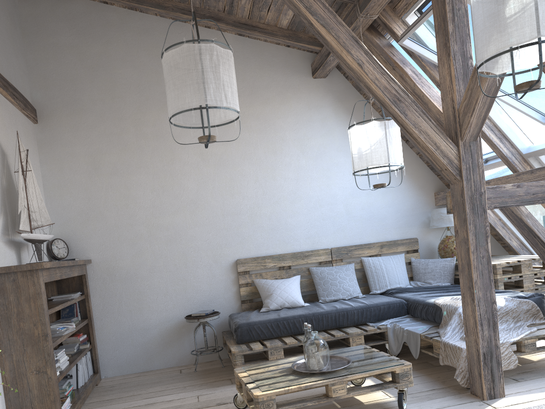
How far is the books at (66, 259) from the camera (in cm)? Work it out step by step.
Endpoints: (56, 260), (79, 259)
True span ~ 21.1 cm
Span in pixels = sqrt((79 - 56)**2 + (260 - 259)**2) = 23 px
Focal length ~ 470 px
Distance from the camera = focal length * true span / span in pixels = 470 * 21.1 / 23 = 431.2 cm
